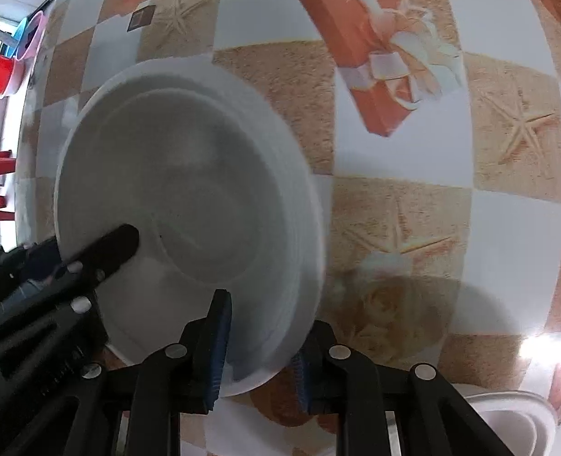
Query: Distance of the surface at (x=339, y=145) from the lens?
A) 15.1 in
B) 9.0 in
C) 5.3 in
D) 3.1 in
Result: C
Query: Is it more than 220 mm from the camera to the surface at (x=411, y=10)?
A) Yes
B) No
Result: B
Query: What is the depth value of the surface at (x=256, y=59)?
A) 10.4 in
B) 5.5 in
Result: B
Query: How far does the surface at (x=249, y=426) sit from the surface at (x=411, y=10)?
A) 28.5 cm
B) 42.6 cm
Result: A
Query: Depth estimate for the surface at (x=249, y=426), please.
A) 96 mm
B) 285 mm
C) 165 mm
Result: C
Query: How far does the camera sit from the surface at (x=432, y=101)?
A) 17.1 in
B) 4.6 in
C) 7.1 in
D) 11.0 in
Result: B
